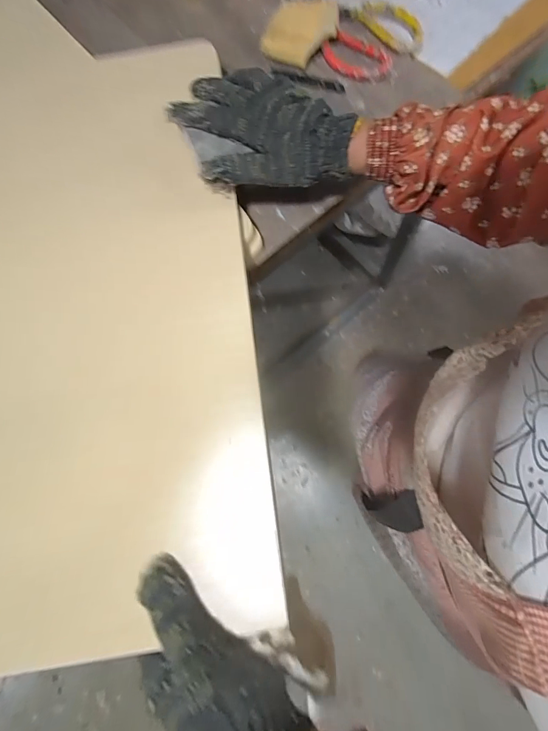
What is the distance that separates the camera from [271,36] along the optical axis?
38.3 centimetres

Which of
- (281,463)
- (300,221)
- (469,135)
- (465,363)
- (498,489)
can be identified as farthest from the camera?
(281,463)

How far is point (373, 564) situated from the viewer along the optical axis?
44.53 inches

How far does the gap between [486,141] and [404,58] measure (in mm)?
237

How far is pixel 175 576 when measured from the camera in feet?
0.91

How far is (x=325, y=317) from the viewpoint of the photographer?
1208 mm

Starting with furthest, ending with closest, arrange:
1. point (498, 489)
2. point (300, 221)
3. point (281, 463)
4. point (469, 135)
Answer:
point (281, 463) → point (300, 221) → point (469, 135) → point (498, 489)

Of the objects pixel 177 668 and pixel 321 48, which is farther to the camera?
pixel 321 48

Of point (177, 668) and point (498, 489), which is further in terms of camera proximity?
point (177, 668)

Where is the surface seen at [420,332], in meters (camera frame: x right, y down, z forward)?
(0.473, -0.128, 1.157)

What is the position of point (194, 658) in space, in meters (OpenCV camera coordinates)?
(-0.044, 0.164, 0.259)

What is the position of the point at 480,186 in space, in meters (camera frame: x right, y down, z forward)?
(0.170, -0.150, 0.270)

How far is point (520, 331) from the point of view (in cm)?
20.7

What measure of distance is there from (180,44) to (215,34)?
0.10m

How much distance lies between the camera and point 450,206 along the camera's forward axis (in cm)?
29.0

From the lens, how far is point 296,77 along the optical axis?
0.40 m

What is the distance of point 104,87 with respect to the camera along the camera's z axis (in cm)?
39.6

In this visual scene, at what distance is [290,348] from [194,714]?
3.295 ft

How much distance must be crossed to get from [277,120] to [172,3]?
0.34 m

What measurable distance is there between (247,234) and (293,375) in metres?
0.88

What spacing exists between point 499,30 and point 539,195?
337 mm

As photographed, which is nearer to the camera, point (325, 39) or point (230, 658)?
point (230, 658)

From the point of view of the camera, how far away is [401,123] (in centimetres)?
27.3
